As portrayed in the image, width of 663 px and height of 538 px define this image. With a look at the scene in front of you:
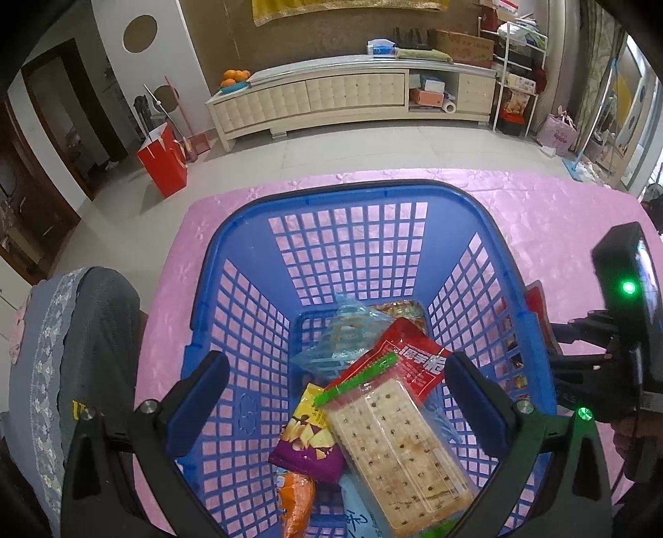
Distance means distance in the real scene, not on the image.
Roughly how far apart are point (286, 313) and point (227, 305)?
0.093 metres

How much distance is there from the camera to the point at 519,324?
0.340 ft

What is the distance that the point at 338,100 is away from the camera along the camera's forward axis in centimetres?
117.5

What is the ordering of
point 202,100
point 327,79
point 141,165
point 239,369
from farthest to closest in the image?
point 141,165, point 202,100, point 327,79, point 239,369

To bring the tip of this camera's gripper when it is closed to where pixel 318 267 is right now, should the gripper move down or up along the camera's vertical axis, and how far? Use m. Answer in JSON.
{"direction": "up", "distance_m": 0.043}

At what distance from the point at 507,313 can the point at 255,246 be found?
0.169m

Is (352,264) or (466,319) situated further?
(352,264)

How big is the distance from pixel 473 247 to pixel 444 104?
1.554m

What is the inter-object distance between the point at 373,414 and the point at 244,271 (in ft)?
0.438

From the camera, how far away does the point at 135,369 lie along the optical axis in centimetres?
41.9

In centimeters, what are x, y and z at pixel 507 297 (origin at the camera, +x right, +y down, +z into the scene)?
(9.3, 1.1, 11.4)

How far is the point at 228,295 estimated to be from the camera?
153 millimetres

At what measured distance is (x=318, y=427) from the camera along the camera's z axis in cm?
16.1

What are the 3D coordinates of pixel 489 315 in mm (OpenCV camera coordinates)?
(98, 25, 139)

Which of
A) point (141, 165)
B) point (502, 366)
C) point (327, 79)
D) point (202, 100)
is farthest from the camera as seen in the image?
point (141, 165)

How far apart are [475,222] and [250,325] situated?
171mm

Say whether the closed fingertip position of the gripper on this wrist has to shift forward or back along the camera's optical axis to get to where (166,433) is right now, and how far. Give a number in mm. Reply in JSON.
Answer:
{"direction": "back", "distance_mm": 78}

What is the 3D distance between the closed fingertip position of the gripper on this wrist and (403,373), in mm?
71

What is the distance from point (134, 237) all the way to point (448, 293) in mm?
1563

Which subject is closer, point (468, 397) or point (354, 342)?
point (468, 397)

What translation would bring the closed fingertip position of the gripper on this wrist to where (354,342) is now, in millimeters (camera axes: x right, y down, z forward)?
(15, 17, 66)

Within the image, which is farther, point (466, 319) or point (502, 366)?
point (466, 319)

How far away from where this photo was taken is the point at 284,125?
128.3 centimetres

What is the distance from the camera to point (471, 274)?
6.25 inches

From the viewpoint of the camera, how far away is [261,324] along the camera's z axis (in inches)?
7.60

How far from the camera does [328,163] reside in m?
1.146

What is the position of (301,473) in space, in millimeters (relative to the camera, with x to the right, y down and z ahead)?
(-24, 142, 142)
